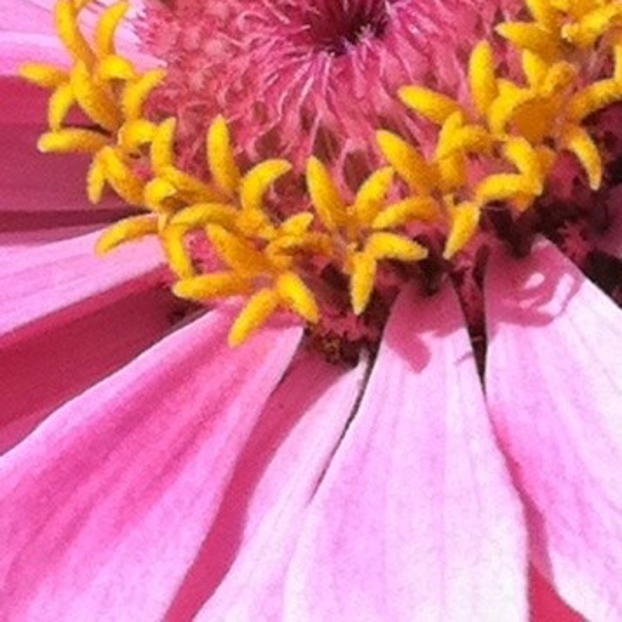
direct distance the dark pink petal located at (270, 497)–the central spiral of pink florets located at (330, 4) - 0.022 metres
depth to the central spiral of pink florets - 0.126 metres
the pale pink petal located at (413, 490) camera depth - 0.110 metres
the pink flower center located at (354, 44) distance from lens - 0.124 metres
